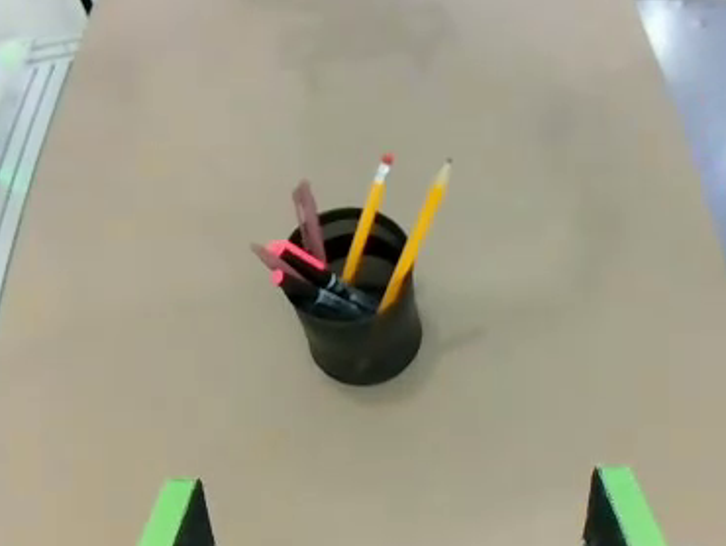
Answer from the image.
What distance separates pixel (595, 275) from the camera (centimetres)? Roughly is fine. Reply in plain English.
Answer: Pixel (595, 275) sits about 52 cm away.
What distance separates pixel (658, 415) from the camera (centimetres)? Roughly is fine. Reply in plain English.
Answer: Pixel (658, 415) sits about 45 cm away.
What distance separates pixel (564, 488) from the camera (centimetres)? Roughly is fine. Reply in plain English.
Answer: Pixel (564, 488) sits about 44 cm away.
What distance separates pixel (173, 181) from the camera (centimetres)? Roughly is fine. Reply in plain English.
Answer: Pixel (173, 181) sits about 61 cm away.
